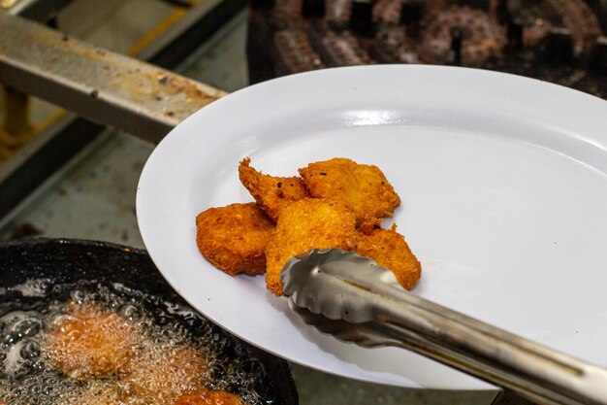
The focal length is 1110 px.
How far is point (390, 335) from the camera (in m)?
0.49
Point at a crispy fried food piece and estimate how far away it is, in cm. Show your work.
Position in the image: (352, 186)
Opposite edges: (302, 168), (398, 205)
Span in pixels = √((398 − 302)² + (205 − 168)²) = 103 px
Physical span ≈ 5.5 cm
Distance from the camera = focal length × physical span ÷ span in pixels = 1110 × 5.5 ÷ 103 = 59.3 cm
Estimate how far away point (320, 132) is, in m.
0.64
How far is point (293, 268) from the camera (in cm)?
51.7
